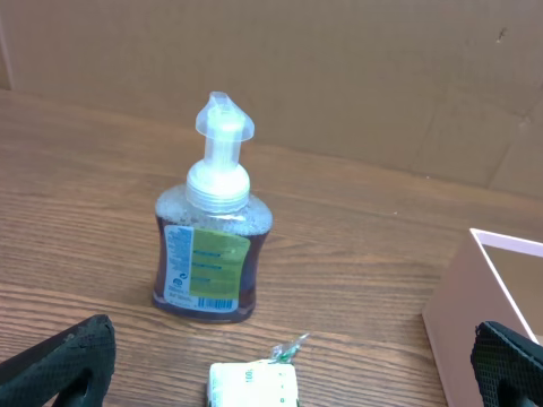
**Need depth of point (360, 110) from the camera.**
0.568 m

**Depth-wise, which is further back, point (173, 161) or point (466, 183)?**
point (466, 183)

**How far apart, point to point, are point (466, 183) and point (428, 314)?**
0.380 m

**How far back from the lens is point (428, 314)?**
0.330 m

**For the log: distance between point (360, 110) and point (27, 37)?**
0.498 m

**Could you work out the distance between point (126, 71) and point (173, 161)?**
0.174 m

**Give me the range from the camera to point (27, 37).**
0.551 m

